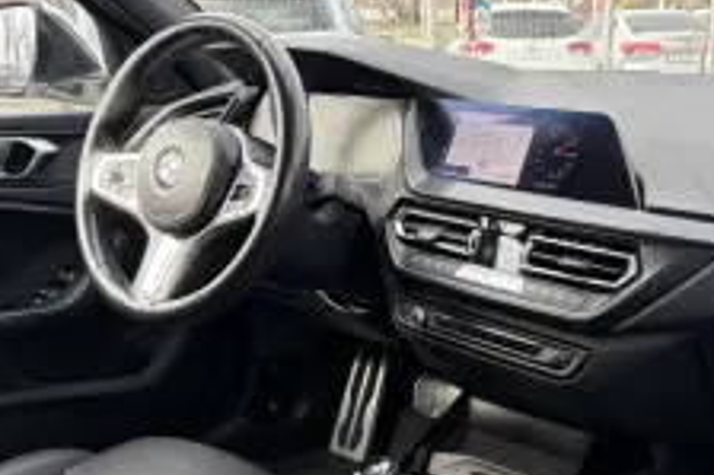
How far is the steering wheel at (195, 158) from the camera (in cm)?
102.9
